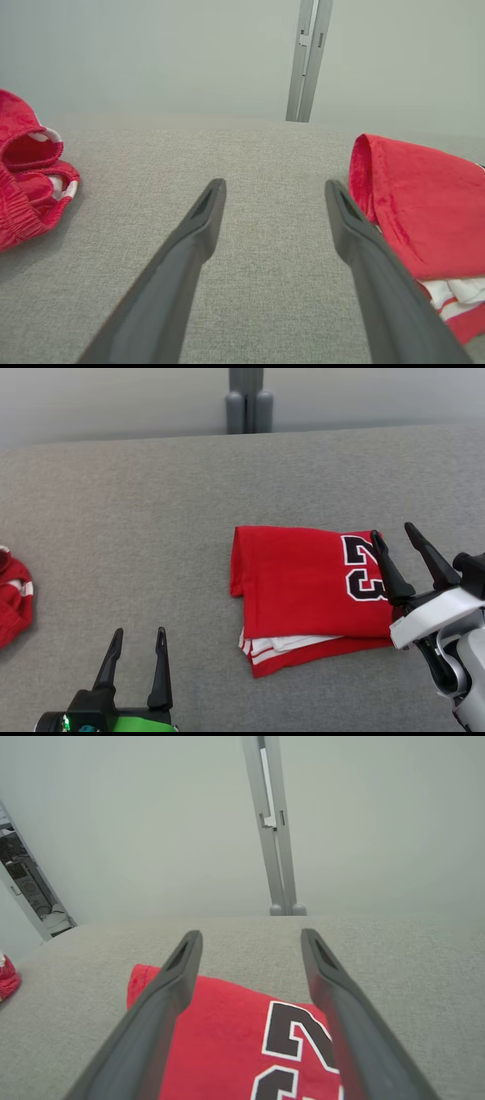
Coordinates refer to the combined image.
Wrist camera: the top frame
Which is at less depth: the point at column 368, row 66 or the garment @ column 438, row 213? -> The garment @ column 438, row 213
I need to know which is nearer the camera, the point at column 186, row 236 or the point at column 65, row 118. -> The point at column 186, row 236
Now determine: the point at column 296, row 34 or the point at column 157, row 269, which is farther from the camera? -> The point at column 296, row 34
Which one is closer to the lens, the point at column 227, row 290 or the point at column 244, row 68, in this image? -> The point at column 227, row 290
